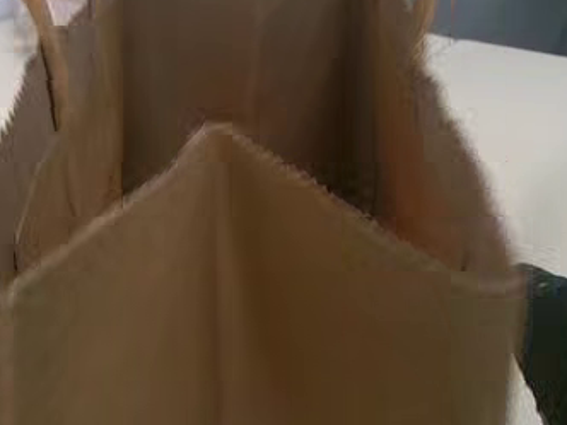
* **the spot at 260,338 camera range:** 0.090 m
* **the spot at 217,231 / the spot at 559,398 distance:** 0.046 m
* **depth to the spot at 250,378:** 0.094 m
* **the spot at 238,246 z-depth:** 0.089 m
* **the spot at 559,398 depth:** 0.082 m
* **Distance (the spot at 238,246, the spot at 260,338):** 0.013 m
